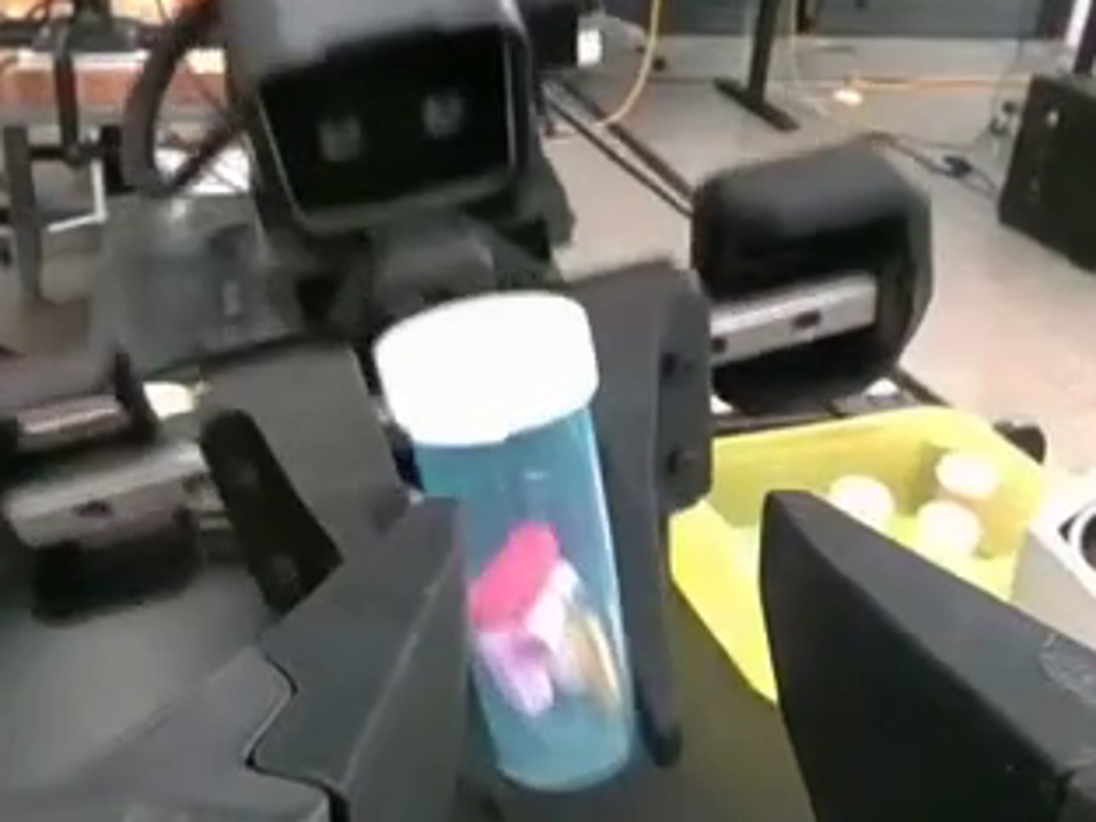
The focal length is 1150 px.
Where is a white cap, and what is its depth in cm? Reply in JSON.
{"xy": [484, 365], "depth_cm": 13.2}
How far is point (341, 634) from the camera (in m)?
0.076
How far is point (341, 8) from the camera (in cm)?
17.0
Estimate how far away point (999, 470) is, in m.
0.560
